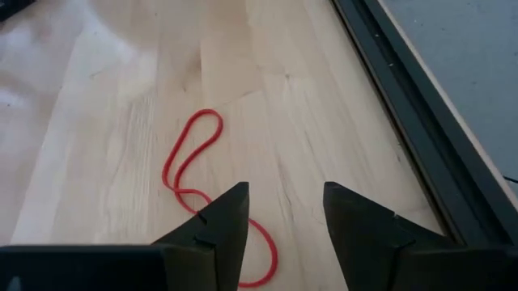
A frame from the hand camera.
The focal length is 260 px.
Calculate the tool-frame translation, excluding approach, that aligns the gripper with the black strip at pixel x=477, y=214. right: 8.0 cm, then down: 0.9 cm
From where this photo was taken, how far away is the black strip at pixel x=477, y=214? 10.9 cm
